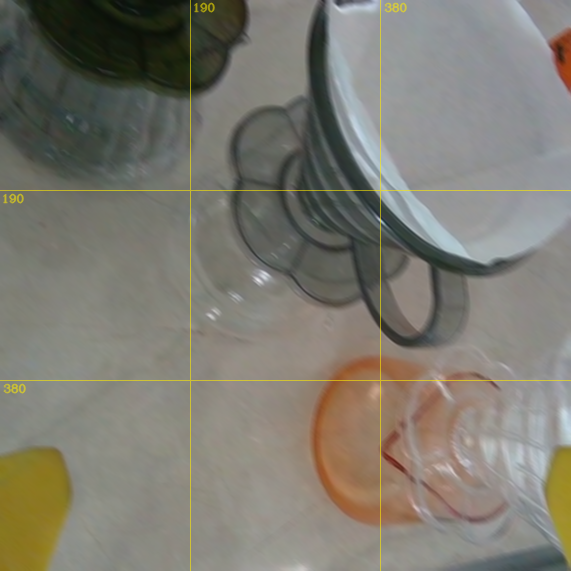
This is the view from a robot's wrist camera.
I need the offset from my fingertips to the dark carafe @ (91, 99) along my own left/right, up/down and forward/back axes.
left by 9.2 cm, up by 5.8 cm, forward by 15.3 cm
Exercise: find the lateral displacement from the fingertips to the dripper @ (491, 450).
right by 7.8 cm
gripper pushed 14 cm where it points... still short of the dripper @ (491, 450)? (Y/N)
N
